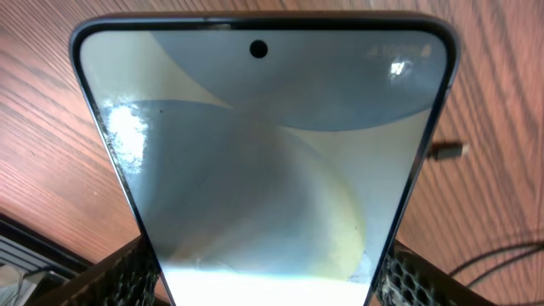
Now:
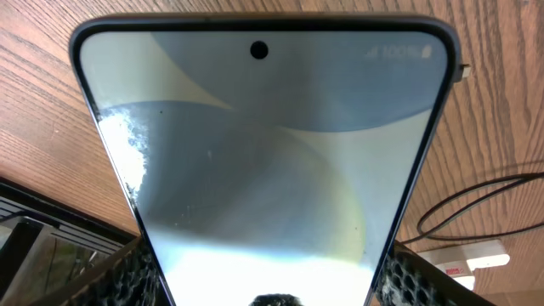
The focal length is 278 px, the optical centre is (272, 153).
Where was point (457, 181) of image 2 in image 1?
[472, 246]
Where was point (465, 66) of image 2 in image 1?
[464, 144]
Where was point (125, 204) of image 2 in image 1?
hidden
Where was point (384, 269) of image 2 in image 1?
on the gripper
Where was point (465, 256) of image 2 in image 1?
out of view
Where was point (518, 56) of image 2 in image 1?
[510, 136]
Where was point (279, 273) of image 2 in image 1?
out of view
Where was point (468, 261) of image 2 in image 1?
out of view
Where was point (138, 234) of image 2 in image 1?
hidden
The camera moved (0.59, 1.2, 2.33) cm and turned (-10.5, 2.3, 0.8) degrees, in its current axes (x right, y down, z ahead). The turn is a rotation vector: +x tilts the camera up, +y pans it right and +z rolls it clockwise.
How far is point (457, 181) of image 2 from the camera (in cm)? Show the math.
Same point in image 1: (472, 246)
Lens distortion: small
With the camera's turn undone = (472, 246) rotated by (10.5, -2.3, -0.8) degrees = (449, 188)
Disparity in x = 449 − 457 = -8 px, too small to triangulate
Estimated depth ≈ 30.1 cm
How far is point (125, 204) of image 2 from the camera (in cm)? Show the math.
Same point in image 1: hidden, so can't triangulate
Estimated depth ≈ 33.9 cm
